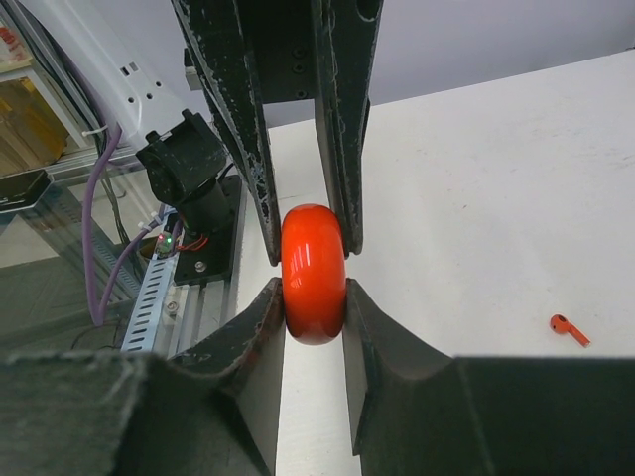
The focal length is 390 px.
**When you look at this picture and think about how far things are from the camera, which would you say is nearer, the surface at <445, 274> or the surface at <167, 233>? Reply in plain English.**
Out of the surface at <445, 274> and the surface at <167, 233>, closest to the camera is the surface at <445, 274>.

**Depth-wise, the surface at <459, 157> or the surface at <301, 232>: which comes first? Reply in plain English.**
From the camera's viewpoint, the closer of the surface at <459, 157> and the surface at <301, 232> is the surface at <301, 232>.

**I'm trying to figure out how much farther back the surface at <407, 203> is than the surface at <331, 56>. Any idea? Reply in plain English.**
The range offset of the surface at <407, 203> beyond the surface at <331, 56> is 35.8 centimetres.

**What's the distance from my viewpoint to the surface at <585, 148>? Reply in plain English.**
Along the camera's viewing axis, the surface at <585, 148> is 48.1 centimetres out.

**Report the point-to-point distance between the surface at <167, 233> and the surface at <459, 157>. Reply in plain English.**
Measured point to point, the surface at <167, 233> and the surface at <459, 157> are 41.2 centimetres apart.

